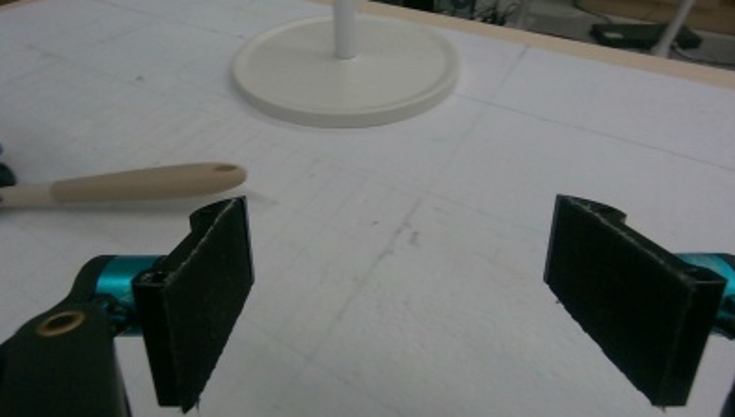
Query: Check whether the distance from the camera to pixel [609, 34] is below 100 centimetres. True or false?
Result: False
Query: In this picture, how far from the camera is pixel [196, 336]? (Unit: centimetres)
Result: 7.1 centimetres
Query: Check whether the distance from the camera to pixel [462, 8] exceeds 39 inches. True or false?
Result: True
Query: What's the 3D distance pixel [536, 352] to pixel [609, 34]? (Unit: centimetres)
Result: 225.1 centimetres
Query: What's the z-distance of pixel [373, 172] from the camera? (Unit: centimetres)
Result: 27.3 centimetres
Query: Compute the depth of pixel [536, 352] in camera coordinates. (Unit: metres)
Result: 0.185 metres
